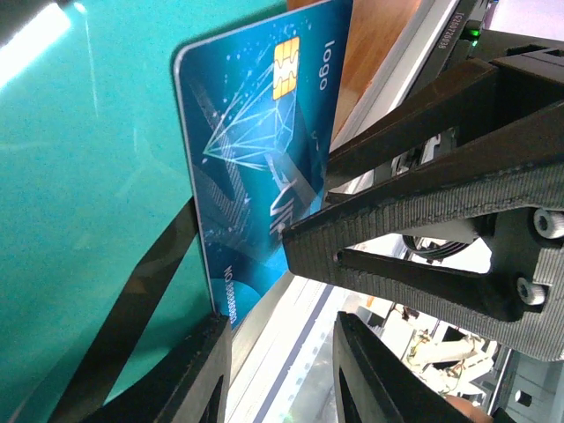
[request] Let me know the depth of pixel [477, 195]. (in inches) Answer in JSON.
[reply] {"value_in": 2.9}
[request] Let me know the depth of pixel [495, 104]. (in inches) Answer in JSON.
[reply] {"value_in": 4.4}
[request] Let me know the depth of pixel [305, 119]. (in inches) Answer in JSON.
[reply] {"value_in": 3.6}
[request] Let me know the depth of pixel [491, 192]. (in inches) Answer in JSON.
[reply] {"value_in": 2.9}
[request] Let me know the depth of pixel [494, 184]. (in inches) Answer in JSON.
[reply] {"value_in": 2.8}
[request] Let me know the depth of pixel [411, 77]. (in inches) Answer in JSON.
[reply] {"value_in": 7.2}
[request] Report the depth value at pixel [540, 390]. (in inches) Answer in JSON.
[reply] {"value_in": 94.2}
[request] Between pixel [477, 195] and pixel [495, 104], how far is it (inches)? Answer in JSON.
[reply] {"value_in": 2.2}
